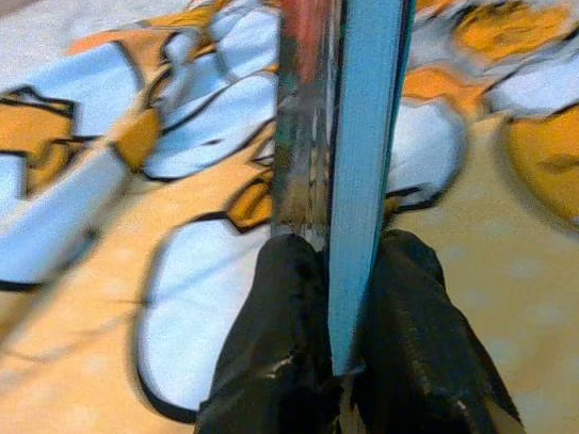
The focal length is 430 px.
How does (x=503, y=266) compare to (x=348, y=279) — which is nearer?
(x=348, y=279)

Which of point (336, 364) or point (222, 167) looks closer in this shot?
point (336, 364)

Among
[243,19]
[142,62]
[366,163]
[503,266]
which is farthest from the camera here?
[243,19]

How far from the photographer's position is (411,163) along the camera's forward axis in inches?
9.50

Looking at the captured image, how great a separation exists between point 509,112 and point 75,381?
27.4 centimetres

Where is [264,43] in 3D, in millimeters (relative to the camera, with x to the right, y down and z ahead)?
(-24, -170, 424)

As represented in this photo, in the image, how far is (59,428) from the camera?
7.50 inches

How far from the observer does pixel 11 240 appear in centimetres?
24.6

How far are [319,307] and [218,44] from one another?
402 millimetres

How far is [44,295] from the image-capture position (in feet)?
0.81

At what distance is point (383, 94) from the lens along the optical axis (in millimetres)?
67

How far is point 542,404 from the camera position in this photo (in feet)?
0.46

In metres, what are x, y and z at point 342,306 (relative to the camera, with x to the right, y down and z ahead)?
(0.009, 0.015, 0.073)

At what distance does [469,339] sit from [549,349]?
0.12 metres

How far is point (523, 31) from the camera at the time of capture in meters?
0.34

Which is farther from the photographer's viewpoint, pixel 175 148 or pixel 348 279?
pixel 175 148

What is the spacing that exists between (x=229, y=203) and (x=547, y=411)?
18.7cm

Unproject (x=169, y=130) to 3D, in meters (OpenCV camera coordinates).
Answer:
(-0.095, -0.068, 0.345)

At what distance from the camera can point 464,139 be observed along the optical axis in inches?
9.66

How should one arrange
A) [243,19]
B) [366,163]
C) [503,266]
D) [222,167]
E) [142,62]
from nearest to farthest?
1. [366,163]
2. [503,266]
3. [222,167]
4. [142,62]
5. [243,19]

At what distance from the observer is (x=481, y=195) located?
8.27 inches

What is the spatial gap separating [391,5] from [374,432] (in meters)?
0.07

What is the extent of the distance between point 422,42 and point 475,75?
81mm
